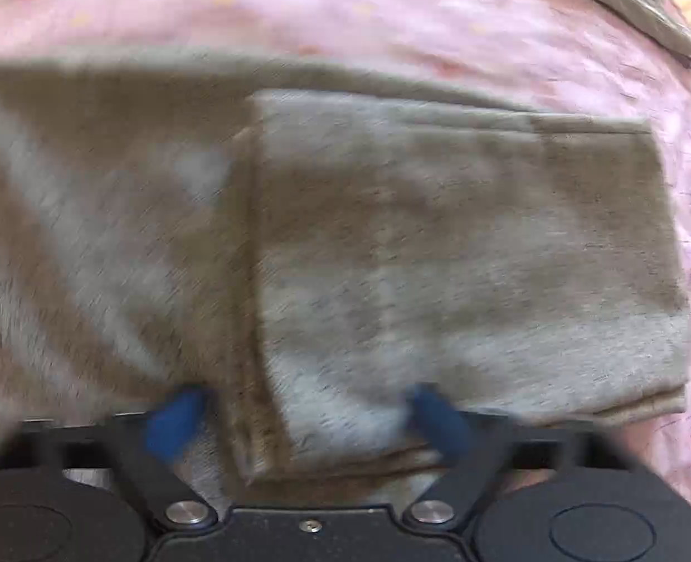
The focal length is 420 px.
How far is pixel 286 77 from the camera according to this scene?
6.40 inches

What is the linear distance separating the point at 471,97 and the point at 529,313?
0.353 ft

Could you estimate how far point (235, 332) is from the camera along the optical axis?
142 mm

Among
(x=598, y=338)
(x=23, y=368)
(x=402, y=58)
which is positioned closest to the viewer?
(x=23, y=368)

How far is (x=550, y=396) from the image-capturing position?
157mm

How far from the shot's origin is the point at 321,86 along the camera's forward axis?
167mm

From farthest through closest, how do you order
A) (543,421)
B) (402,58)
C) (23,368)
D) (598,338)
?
1. (402,58)
2. (598,338)
3. (543,421)
4. (23,368)

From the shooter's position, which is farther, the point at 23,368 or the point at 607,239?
the point at 607,239

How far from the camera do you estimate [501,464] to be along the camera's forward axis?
7.4 centimetres

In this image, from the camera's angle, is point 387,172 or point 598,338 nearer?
point 387,172

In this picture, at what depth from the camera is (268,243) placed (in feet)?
0.446

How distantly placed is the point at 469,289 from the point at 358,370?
5.7cm

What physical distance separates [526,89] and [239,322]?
0.221m

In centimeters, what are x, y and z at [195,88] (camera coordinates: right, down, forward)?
(-6.0, -7.9, 15.0)

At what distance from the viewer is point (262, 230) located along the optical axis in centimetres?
13.5

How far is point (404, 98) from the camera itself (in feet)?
0.584

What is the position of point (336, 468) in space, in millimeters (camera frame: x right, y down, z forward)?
(-2, 66, 137)

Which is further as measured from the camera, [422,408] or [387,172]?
[387,172]

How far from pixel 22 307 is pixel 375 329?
131mm

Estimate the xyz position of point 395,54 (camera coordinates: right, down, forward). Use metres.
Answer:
(0.029, -0.123, 0.203)

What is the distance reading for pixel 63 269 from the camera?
12.7 centimetres

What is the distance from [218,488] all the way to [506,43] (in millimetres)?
299

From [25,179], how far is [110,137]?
0.039 m
